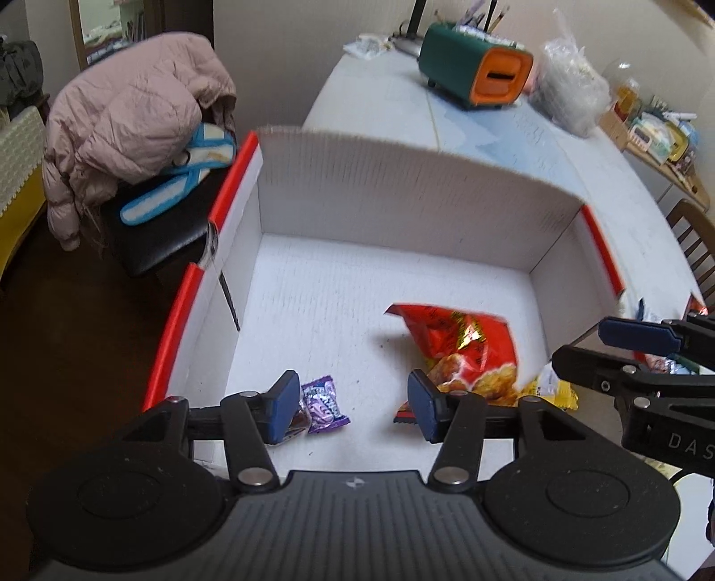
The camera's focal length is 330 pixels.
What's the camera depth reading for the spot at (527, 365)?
about 26.3 cm
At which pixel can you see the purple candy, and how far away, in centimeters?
(323, 405), 21.2 cm
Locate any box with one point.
(402, 187)
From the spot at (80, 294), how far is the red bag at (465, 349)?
about 131.2 cm
